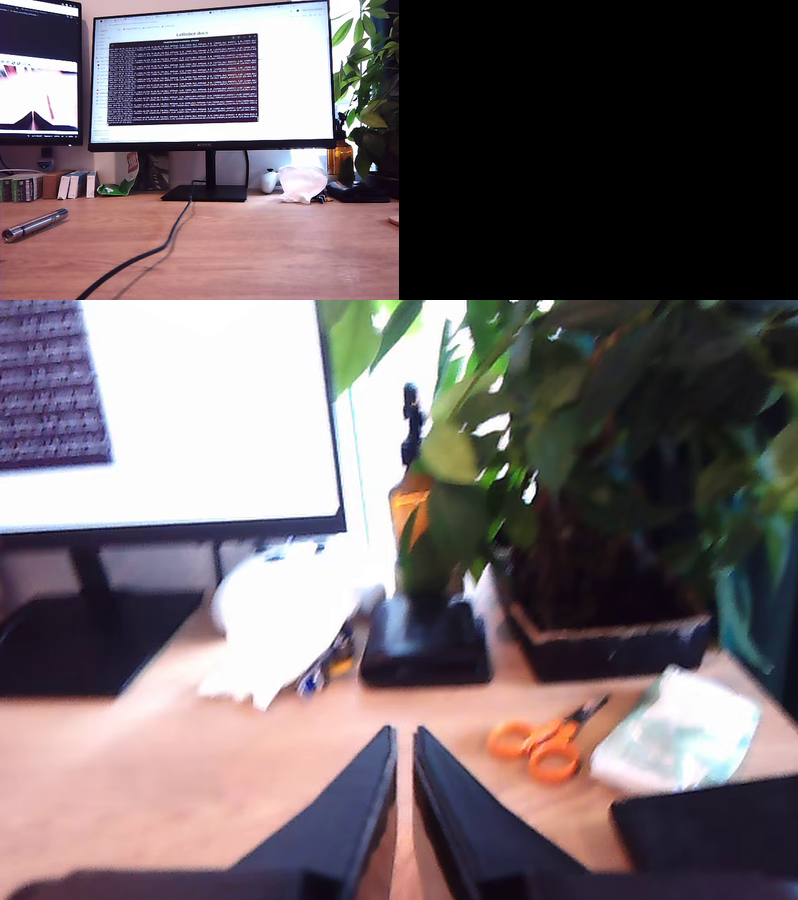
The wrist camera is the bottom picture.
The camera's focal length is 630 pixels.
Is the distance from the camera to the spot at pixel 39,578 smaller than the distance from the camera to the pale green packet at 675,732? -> no
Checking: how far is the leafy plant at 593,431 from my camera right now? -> about 14.3 inches
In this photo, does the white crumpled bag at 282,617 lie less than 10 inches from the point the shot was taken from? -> no
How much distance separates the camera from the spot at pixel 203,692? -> about 18.6 inches
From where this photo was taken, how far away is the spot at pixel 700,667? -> about 17.3 inches
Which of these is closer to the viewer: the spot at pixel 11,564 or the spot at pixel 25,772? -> the spot at pixel 25,772
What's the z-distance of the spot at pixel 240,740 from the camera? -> about 16.5 inches
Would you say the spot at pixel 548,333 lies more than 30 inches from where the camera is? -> no
